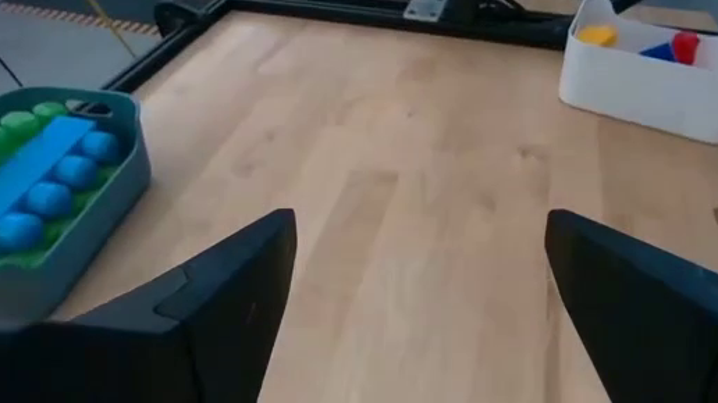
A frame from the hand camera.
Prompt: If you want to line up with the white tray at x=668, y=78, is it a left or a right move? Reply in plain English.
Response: Compared with the jaws, the white tray is off to the right.

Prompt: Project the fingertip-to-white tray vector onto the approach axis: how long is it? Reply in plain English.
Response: The gripper's remaining advance to be level with the white tray is 13.5 inches.

